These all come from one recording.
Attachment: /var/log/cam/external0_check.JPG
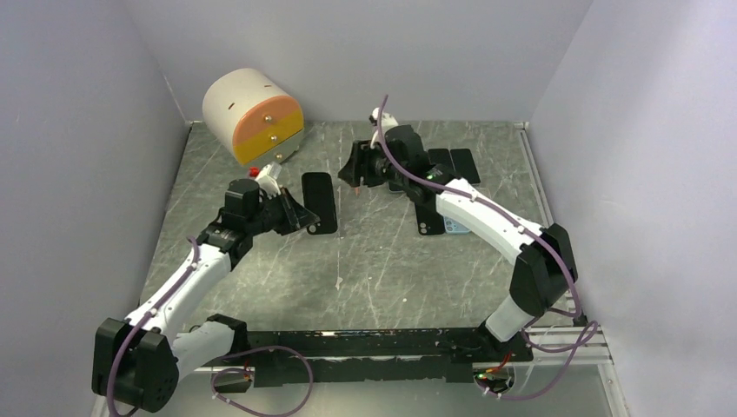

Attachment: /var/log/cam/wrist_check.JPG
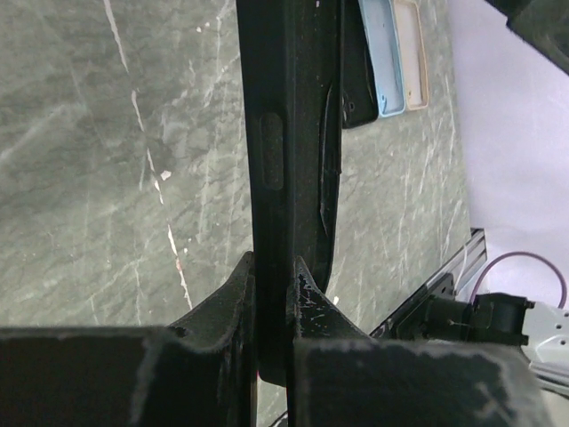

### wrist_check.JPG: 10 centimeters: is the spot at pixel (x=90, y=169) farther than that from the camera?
yes

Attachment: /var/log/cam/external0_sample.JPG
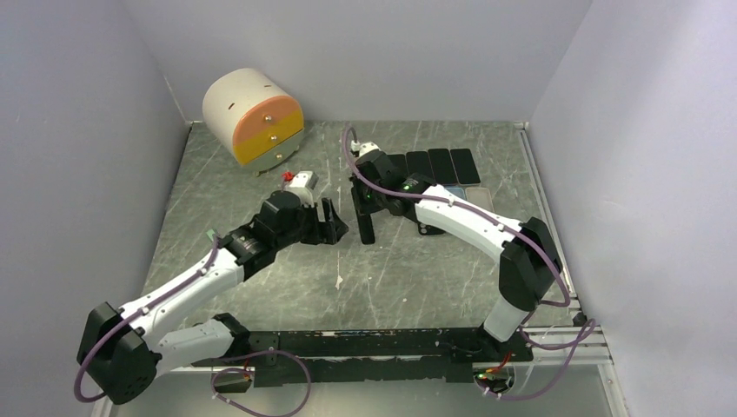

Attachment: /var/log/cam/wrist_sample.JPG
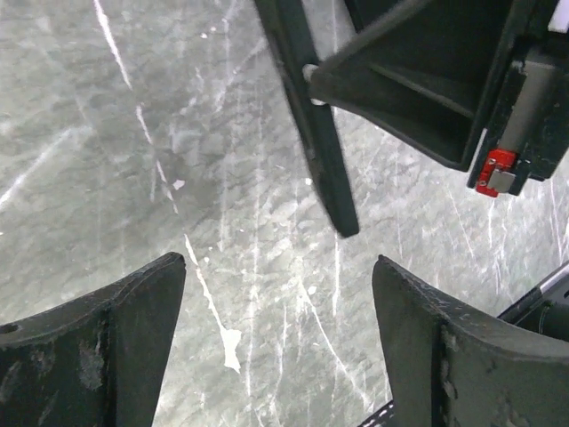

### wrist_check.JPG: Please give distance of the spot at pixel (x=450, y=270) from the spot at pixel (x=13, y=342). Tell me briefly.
approx 70.7 centimeters

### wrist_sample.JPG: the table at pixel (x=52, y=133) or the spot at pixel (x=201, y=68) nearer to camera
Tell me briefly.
Closer: the table at pixel (x=52, y=133)

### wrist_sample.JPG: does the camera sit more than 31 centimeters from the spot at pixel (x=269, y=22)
no

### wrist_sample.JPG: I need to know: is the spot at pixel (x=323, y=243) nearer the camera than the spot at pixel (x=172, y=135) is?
no

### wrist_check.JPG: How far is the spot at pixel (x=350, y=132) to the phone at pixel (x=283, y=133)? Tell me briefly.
They're about 38.3 centimeters apart.

